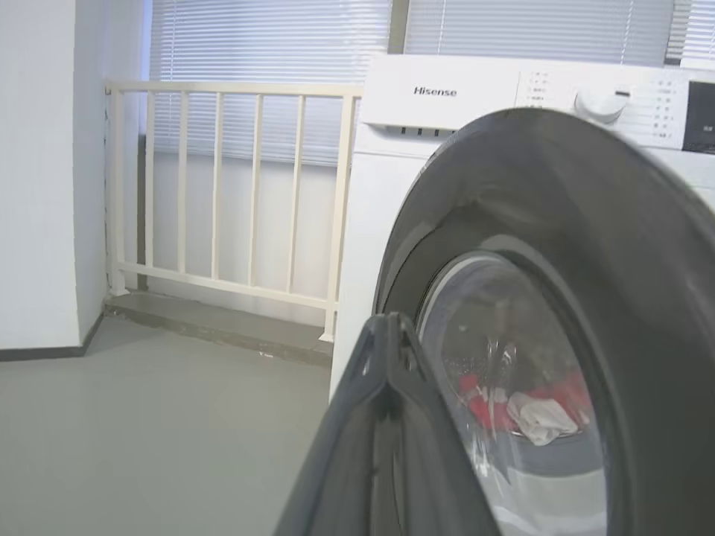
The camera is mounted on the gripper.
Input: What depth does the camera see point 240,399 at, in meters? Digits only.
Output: 1.138
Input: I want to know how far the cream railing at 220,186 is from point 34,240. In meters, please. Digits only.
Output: 0.584
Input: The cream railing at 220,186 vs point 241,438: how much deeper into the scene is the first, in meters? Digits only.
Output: 0.419
